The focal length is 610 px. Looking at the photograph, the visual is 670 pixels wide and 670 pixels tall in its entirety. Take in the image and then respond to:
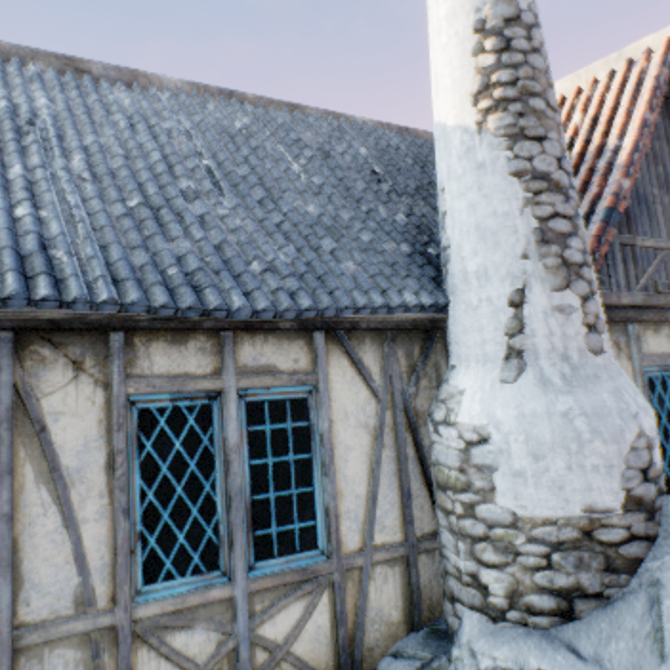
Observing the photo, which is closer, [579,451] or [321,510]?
[579,451]

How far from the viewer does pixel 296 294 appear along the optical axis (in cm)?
458

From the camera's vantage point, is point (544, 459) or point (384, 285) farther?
point (384, 285)

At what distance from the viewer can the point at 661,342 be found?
7.07 metres

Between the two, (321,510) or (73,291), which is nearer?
(73,291)

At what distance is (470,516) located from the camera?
4.94 metres

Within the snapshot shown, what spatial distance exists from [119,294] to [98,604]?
198 centimetres

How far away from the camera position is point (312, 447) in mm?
4976

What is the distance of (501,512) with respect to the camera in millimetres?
4767

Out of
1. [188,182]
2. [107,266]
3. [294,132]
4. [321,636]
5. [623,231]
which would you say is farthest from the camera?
[294,132]

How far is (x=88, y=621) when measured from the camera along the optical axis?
3.76 m

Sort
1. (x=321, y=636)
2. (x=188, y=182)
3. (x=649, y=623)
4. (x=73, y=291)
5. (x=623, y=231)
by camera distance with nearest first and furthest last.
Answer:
(x=73, y=291), (x=649, y=623), (x=321, y=636), (x=188, y=182), (x=623, y=231)

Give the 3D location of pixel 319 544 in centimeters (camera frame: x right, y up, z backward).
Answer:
(-16, -161, -493)

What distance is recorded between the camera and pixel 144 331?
418cm

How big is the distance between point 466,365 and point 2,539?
3.65m

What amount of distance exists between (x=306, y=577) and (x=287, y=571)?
0.18 meters

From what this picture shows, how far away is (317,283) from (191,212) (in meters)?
1.19

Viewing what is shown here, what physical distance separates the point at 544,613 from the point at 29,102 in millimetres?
5792

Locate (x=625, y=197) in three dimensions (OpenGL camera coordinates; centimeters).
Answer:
(259, 129, -608)

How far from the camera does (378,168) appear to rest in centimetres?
743

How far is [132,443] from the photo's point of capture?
406cm

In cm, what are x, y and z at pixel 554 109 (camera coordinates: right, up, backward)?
(179, 191, -538)

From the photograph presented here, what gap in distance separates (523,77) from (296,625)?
15.4ft
